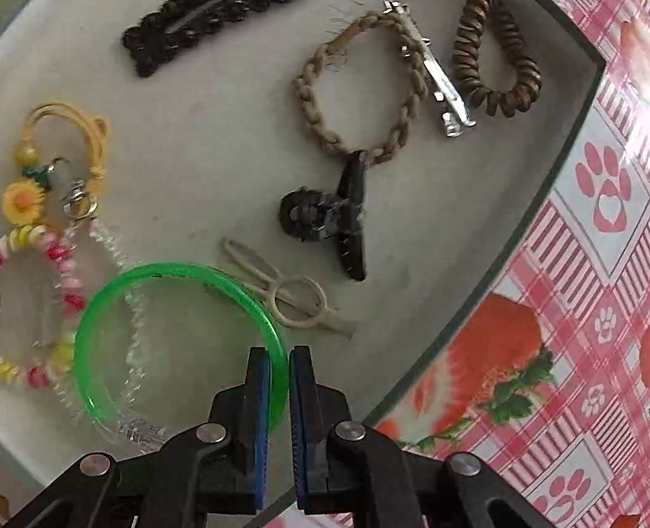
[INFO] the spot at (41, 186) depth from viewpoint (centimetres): 10.8
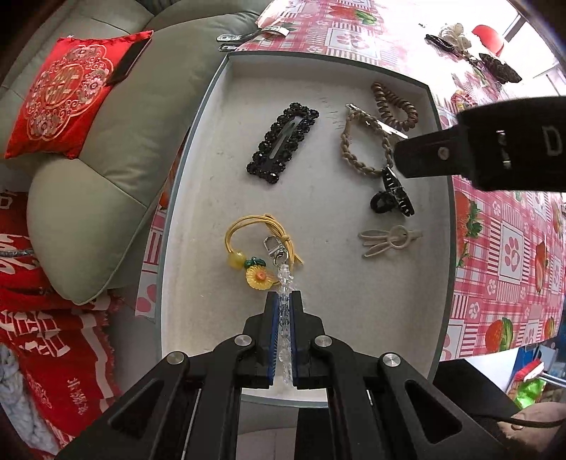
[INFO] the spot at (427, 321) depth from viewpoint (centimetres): 14.8
